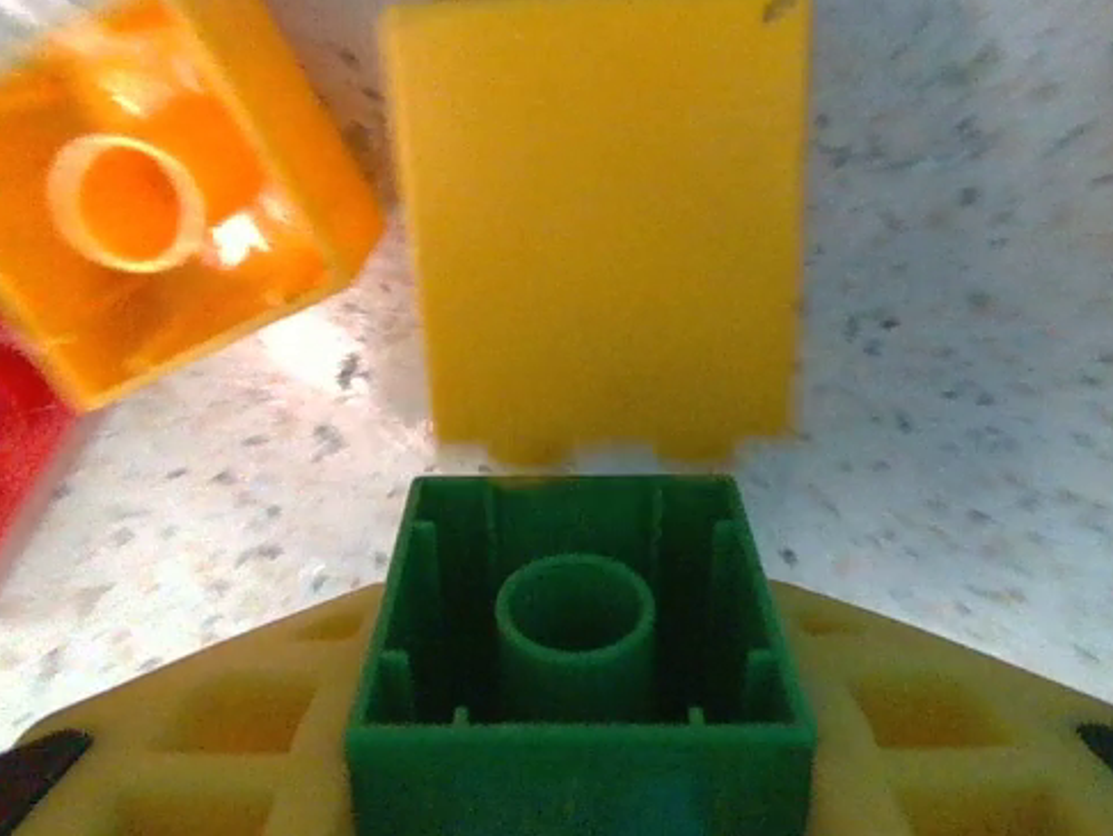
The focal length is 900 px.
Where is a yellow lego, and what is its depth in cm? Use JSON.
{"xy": [145, 191], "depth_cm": 8.6}
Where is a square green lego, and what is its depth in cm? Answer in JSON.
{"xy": [578, 672], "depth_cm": 7.2}
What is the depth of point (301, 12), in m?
0.095
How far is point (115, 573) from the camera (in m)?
0.122
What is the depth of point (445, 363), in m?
0.076
